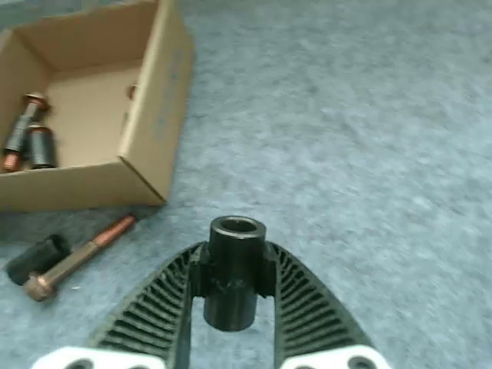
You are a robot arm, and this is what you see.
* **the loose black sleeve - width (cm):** 2
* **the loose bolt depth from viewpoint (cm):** 22
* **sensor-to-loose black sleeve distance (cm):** 22
